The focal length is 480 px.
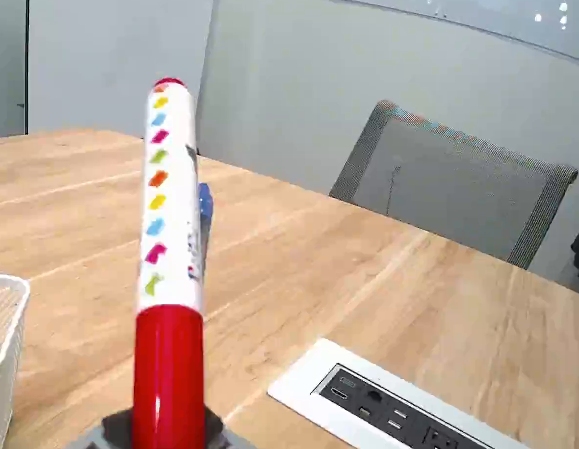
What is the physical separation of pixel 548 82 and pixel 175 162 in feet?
8.007

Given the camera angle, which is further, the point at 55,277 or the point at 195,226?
the point at 55,277

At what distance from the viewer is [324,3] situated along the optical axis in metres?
2.599

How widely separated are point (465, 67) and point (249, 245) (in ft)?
6.636

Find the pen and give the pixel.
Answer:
[205,211]

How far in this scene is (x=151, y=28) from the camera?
2.470 meters

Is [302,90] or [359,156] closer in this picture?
[359,156]

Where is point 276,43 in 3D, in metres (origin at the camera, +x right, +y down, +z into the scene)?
(-0.054, -1.012, 2.774)

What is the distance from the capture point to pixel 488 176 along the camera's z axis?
102.3 centimetres

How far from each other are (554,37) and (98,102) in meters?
2.077

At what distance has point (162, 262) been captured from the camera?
115 millimetres

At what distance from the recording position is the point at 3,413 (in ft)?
0.803

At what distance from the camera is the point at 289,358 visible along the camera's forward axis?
1.497 ft

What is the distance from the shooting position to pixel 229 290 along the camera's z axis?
1.788 feet

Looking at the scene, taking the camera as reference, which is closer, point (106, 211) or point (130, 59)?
point (106, 211)

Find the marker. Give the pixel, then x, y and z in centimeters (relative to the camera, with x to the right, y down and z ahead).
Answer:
[169,271], at (-2.8, 1.0, 11.4)

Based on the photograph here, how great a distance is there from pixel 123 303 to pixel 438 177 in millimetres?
798

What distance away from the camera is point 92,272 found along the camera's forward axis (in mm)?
504

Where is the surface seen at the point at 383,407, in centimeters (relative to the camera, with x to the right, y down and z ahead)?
(8.9, 15.9, 42.7)
